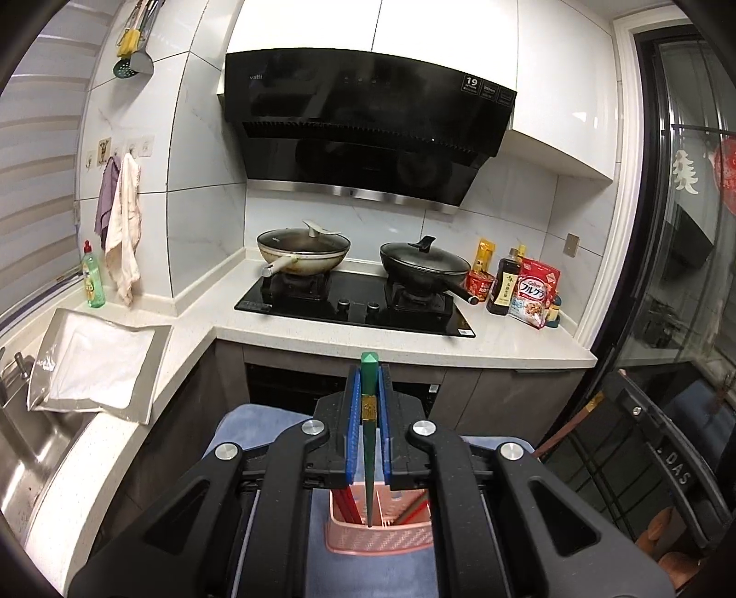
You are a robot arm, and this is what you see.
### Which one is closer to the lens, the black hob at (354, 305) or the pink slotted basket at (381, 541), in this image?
The pink slotted basket.

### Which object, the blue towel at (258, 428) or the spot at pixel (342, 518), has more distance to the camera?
The blue towel at (258, 428).

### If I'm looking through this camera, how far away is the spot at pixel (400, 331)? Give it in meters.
0.837 m.

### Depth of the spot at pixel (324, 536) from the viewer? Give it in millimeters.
319 mm.

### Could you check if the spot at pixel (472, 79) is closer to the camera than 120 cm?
Yes.

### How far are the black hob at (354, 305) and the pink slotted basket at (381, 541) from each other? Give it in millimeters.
741 mm.

